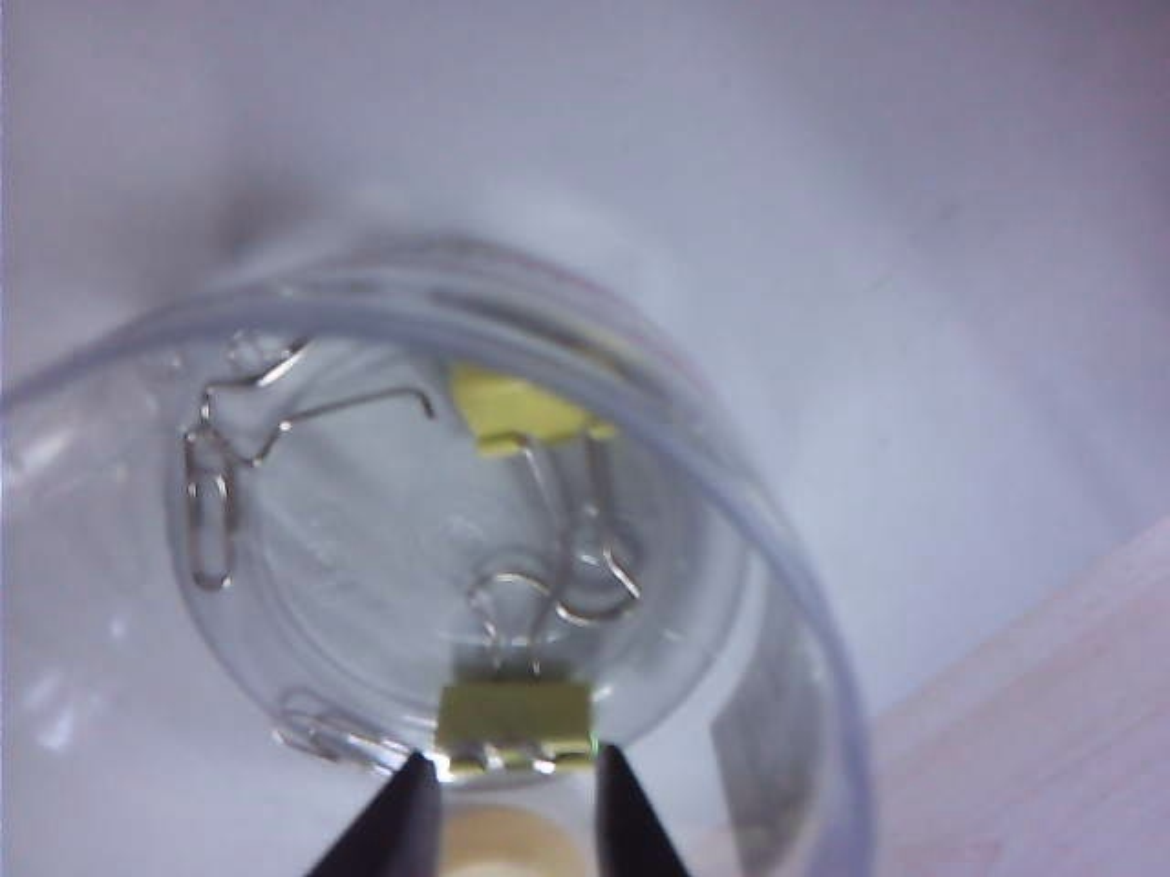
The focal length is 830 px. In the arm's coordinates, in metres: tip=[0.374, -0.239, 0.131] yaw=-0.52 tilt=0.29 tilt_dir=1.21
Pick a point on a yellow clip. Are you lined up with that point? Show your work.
Yellow clip: pixel (516, 726)
Where the gripper would land: (560, 599)
Offset right in the image ≈ -0.006 m
Offset up in the image ≈ -0.021 m
Image right, in the arm's axes = (cos(yaw), sin(yaw)) = (cos(-0.52), sin(-0.52)) = (0.868, -0.497)
Image up, in the arm's axes = (-sin(yaw), cos(yaw)) = (0.497, 0.868)
Move = offset right · image right + offset up · image up = -0.006 · (0.868, -0.497) + (-0.021) · (0.497, 0.868) = (-0.016, -0.015) m
New position = tip + move = (0.374, -0.239) + (-0.016, -0.015) = (0.358, -0.254) m
Length of the move = √((-0.016)² + (-0.015)²) = 0.022 m
Lined up (within 0.02 m)? 0.022 ≥ 0.02, so no
